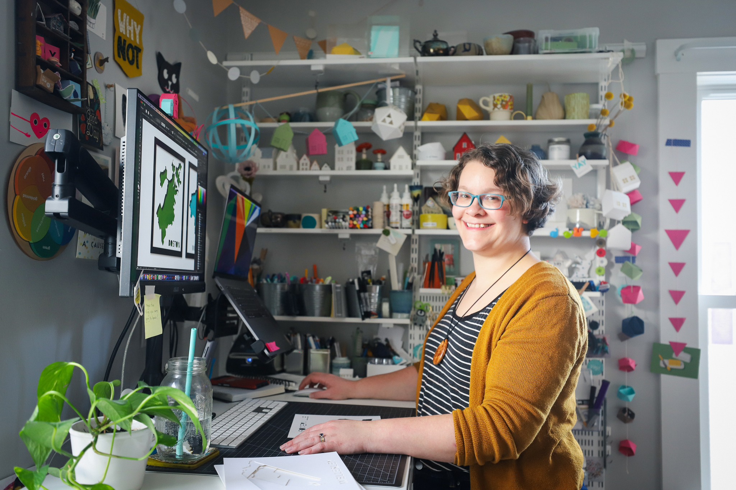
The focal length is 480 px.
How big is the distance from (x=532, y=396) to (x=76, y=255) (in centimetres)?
108

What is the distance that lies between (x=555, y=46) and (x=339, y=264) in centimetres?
142

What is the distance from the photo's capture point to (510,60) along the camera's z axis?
2166 millimetres

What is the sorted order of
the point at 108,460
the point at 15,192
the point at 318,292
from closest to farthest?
1. the point at 108,460
2. the point at 15,192
3. the point at 318,292

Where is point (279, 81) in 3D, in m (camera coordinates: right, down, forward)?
(-0.45, -0.83, 2.46)

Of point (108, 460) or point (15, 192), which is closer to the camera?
point (108, 460)

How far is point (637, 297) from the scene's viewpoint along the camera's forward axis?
2.24m

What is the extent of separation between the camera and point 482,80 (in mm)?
2389

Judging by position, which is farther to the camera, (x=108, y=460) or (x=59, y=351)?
(x=59, y=351)

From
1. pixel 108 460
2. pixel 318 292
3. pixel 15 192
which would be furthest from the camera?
pixel 318 292

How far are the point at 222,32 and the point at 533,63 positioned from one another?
4.97 feet

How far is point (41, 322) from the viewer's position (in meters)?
1.07

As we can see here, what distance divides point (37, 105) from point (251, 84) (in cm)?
154

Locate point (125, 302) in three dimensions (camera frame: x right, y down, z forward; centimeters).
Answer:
(-71, 17, 140)

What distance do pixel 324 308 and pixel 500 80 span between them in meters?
1.41

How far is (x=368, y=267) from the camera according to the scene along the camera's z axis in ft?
7.93

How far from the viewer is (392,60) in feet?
7.13

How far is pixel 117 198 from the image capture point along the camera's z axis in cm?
110

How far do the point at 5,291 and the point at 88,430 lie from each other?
417 millimetres

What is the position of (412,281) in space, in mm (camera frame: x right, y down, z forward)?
(210, 172, 2283)

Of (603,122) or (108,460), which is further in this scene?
(603,122)

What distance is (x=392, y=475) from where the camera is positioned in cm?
90

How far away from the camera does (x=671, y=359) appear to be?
225cm
